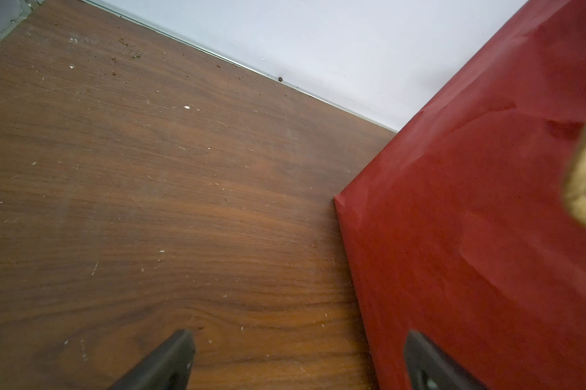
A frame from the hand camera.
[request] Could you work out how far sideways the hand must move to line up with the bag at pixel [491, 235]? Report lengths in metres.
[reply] I'd say 0.111 metres right.
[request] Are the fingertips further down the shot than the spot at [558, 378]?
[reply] No.
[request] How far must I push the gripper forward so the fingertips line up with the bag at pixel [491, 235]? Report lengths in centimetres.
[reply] Roughly 4.1 centimetres.
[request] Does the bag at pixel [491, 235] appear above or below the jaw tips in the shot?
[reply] The bag at pixel [491, 235] appears above the jaw tips in the shot.
